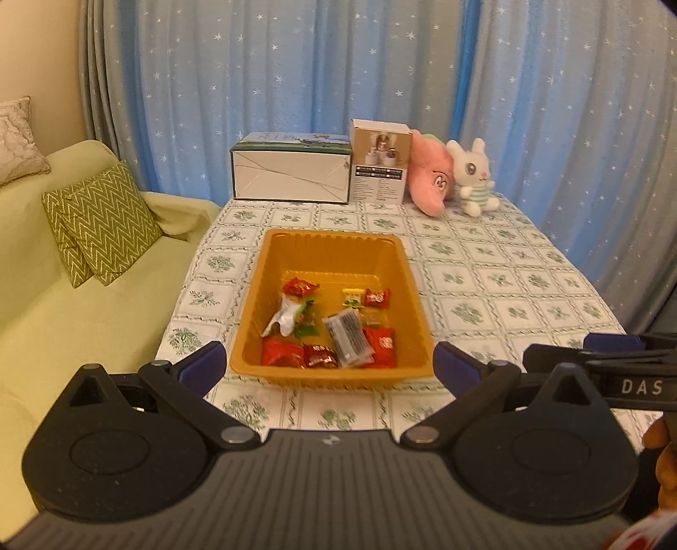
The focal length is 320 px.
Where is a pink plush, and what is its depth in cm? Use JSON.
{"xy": [431, 163], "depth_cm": 71.3}
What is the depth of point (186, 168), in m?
1.198
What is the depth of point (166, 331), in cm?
39.6
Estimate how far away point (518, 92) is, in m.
0.711
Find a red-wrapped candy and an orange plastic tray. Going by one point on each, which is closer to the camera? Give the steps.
Red-wrapped candy: pixel (297, 287), depth ≈ 46.7 cm
Orange plastic tray: pixel (337, 260), depth ≈ 51.6 cm
Compare the depths: 46.7 < 51.6
Answer: red-wrapped candy
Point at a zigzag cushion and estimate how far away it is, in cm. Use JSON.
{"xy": [106, 216], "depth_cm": 94.6}
